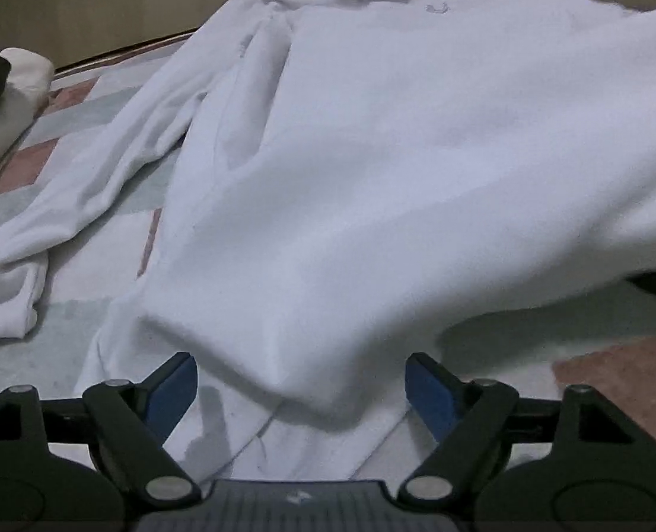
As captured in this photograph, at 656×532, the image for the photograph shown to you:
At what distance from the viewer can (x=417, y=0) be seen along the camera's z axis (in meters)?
0.381

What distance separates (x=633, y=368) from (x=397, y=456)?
0.387ft

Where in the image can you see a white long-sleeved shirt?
(385,175)

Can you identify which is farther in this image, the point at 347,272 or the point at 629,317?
the point at 629,317

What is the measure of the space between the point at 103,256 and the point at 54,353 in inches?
2.66

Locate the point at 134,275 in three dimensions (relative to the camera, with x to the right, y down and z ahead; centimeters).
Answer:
(-10.9, 0.6, 23.6)

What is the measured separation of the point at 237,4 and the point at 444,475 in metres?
0.483

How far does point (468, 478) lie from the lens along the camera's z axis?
0.066 meters

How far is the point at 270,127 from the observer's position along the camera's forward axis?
0.266 metres

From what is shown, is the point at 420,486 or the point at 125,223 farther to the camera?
the point at 125,223

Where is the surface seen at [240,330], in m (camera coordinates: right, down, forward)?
(-0.031, 0.023, 0.154)

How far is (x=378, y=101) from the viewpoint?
0.282 metres

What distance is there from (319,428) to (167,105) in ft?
0.874

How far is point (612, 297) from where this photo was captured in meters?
0.192

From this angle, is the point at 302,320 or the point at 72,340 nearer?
the point at 302,320

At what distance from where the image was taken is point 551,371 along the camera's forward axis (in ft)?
0.572

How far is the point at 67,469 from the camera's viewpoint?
5.8 cm

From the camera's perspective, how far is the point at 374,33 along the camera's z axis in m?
0.325
